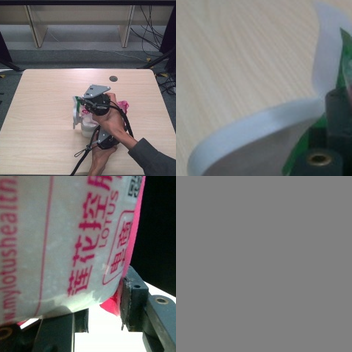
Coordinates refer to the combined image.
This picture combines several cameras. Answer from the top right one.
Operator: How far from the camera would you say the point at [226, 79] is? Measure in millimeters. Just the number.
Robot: 361
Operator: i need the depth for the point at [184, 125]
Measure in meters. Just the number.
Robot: 0.32
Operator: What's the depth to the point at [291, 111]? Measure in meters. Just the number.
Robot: 0.10
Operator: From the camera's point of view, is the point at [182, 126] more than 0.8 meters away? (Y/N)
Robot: N
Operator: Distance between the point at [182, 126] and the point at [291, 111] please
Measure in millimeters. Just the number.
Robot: 238
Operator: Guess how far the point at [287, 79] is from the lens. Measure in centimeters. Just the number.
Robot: 37
